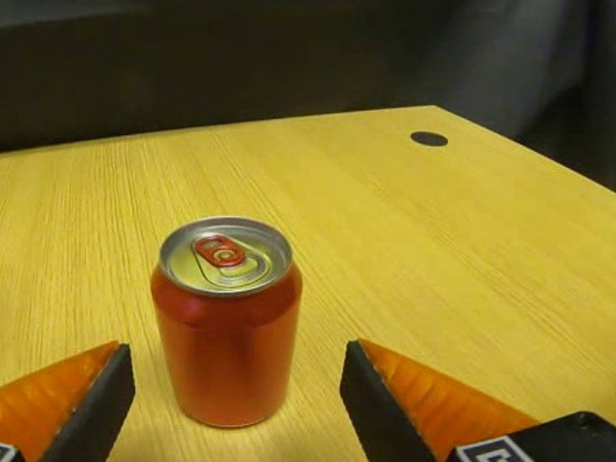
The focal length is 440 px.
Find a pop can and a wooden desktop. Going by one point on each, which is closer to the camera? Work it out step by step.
Pop can: at (226, 320), depth ≈ 14.9 cm
Wooden desktop: at (470, 249), depth ≈ 32.9 cm
Compare the depths: 14.9 < 32.9
Closer to the camera: pop can
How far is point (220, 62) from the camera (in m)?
0.528
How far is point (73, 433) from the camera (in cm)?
8.6
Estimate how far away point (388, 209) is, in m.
0.391
